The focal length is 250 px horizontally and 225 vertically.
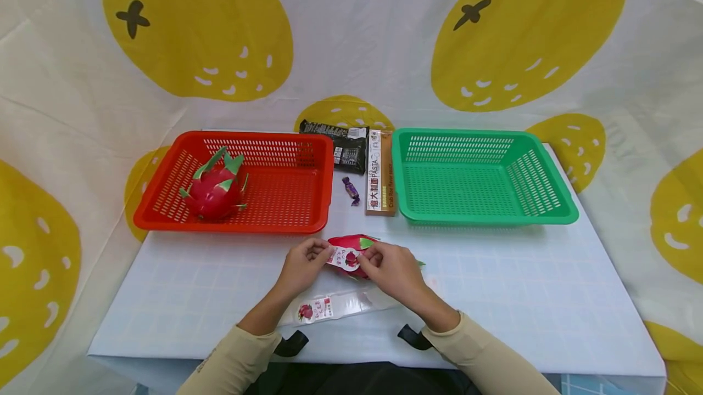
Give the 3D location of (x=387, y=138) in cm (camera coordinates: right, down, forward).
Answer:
(9.4, -17.4, 68.2)

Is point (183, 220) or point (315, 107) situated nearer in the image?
point (183, 220)

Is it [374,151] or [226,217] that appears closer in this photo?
[226,217]

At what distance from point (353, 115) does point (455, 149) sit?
28.4 centimetres

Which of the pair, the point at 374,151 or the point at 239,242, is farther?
the point at 374,151

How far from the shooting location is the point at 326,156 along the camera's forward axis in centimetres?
54.9

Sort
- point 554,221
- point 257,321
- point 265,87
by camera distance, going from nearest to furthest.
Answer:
point 257,321
point 554,221
point 265,87

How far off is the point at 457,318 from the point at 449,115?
544 millimetres

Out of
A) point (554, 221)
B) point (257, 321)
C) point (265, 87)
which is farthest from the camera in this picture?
point (265, 87)

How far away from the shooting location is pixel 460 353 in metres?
0.34

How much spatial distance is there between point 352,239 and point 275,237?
17.8cm

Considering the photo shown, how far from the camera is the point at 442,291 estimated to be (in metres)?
0.51

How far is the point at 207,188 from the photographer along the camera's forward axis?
50.1 centimetres

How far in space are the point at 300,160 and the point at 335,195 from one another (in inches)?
5.16

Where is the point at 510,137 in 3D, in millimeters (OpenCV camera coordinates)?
(381, -160, 614)

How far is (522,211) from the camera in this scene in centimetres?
60.0

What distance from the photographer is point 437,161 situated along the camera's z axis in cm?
68.3

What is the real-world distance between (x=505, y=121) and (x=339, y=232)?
550mm

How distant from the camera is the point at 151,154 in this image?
550 millimetres

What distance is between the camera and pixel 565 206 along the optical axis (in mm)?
504

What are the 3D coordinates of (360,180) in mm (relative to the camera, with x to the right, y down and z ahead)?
(20, -45, 646)

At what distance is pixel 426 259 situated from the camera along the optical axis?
54.4 cm

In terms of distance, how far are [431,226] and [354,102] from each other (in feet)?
1.28
